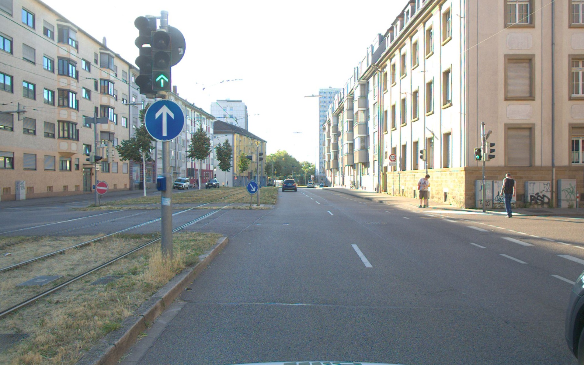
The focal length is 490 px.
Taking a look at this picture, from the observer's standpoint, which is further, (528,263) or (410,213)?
(410,213)

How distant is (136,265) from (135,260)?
70 centimetres

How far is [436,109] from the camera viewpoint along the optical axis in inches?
1173

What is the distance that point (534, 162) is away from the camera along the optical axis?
25247 millimetres

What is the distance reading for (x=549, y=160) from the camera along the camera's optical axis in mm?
25167

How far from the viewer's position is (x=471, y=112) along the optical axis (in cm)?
2523

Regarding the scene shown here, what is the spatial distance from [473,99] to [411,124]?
10.4m

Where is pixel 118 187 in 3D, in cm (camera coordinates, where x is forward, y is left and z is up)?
(5969, 2170, -87)

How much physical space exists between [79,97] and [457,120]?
38.3 metres

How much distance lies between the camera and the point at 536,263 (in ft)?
29.9

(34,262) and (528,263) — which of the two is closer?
(34,262)

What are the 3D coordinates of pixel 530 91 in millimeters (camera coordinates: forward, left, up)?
(25379, -12085, 4362)

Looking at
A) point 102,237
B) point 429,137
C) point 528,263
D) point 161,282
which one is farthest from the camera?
point 429,137

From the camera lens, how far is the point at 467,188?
2514 centimetres

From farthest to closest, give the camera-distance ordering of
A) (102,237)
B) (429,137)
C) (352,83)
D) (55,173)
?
(352,83) > (55,173) > (429,137) > (102,237)

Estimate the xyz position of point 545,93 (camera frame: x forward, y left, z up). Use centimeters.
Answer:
(2518, -1275, 420)

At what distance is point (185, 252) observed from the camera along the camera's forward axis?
29.1 ft

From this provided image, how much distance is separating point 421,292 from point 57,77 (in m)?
45.5

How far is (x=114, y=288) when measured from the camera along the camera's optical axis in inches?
253

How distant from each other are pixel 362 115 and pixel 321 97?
15.4 m

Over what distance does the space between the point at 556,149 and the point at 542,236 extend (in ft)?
46.5

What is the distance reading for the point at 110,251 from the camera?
33.8 ft

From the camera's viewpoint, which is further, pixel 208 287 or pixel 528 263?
pixel 528 263
